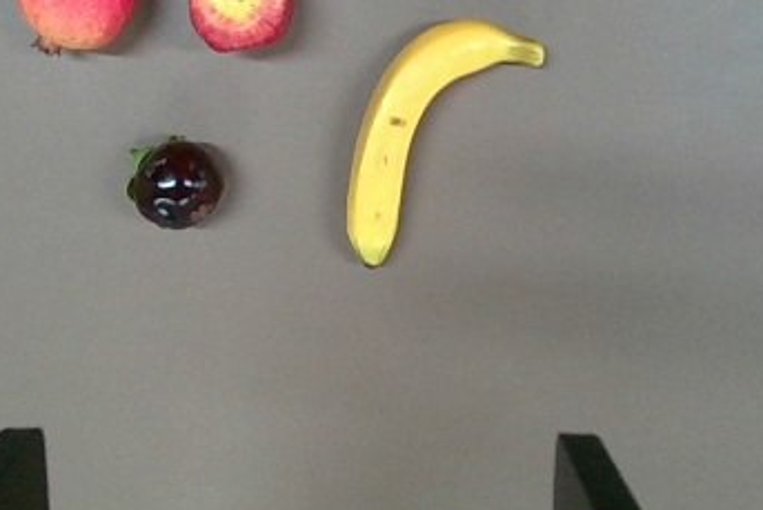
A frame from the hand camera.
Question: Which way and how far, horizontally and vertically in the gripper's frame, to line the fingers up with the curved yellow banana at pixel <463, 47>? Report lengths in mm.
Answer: right 82 millimeters, up 95 millimeters

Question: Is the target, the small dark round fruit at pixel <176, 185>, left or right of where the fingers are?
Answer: left

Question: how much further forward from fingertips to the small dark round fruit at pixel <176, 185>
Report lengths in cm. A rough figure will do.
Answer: ~41 centimeters

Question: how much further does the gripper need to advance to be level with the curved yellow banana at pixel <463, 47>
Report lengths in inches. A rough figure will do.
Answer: ~16 inches

